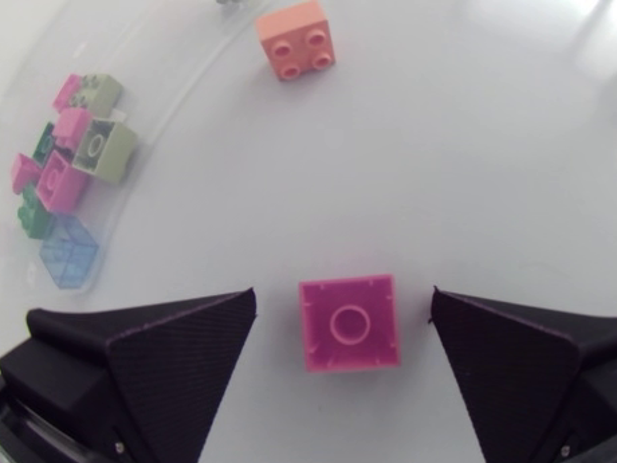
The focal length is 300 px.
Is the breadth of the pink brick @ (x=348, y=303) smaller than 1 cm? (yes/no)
No

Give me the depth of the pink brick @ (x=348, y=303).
10 cm

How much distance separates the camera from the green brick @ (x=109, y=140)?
12 cm

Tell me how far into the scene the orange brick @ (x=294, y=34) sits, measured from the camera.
11 cm

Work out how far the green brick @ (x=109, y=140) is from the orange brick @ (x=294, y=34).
11 cm

